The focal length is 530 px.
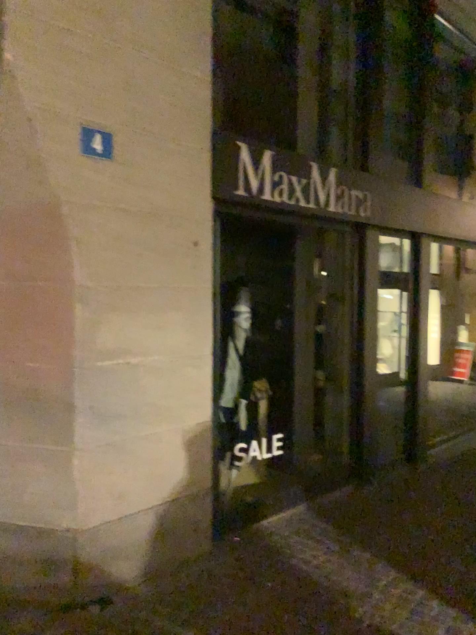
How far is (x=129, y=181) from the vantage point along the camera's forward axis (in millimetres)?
3049

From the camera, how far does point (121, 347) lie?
3049 millimetres

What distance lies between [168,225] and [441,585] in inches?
109

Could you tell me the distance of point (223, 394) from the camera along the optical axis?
4766 millimetres

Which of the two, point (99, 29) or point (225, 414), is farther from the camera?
point (225, 414)

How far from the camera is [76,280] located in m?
2.84

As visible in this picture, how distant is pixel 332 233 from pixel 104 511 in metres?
3.12

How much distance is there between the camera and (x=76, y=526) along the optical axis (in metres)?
2.91

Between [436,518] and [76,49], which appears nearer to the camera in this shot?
[76,49]

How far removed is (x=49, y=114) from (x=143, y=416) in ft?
5.73

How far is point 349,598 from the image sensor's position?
3.06m

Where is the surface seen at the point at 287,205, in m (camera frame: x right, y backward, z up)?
(0.40, -4.17, 0.82)

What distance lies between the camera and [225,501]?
4141mm

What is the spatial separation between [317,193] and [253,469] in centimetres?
238

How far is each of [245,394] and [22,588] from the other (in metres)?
2.48

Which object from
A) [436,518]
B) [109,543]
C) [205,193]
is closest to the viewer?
[109,543]

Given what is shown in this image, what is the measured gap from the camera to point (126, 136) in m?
3.03

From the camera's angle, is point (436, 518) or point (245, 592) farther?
point (436, 518)

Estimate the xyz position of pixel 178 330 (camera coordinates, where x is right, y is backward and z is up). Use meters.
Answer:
(-0.37, -3.36, -0.12)

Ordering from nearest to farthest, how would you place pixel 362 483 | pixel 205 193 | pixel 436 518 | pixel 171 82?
1. pixel 171 82
2. pixel 205 193
3. pixel 436 518
4. pixel 362 483

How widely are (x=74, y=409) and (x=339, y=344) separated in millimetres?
2819

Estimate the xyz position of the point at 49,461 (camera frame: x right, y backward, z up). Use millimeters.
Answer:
(-1031, -2920, -829)

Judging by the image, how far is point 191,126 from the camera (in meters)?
3.38
